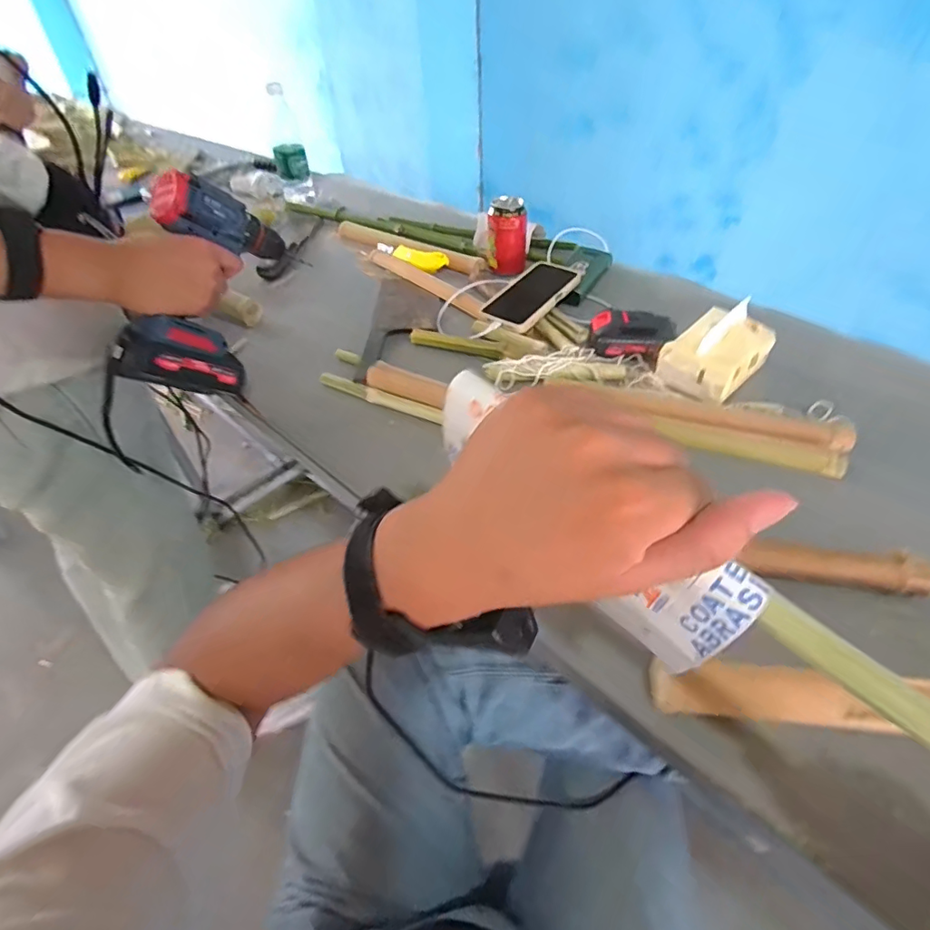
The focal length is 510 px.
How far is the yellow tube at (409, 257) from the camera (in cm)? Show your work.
Edges: (377, 248), (449, 261)
Actual size parallel to the image plane ≈ 13.1 cm
Size in pixels = √((449 - 377)² + (261 - 248)²) = 73 px
Depth = focal length × actual size / size in pixels = 510 × 13.1 / 73 = 91.5 cm
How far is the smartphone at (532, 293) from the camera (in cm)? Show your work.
Edges: (505, 326), (571, 267)
Actual size parallel to the image plane ≈ 13.4 cm
Size in pixels = √((571 - 505)² + (326 - 267)²) = 89 px
Depth = focal length × actual size / size in pixels = 510 × 13.4 / 89 = 76.8 cm
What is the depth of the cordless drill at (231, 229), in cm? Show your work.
Edges: (221, 188), (177, 389)
Actual size parallel to the image plane ≈ 23.3 cm
Size in pixels = √((221 - 177)² + (389 - 188)²) = 206 px
Depth = focal length × actual size / size in pixels = 510 × 23.3 / 206 = 57.7 cm
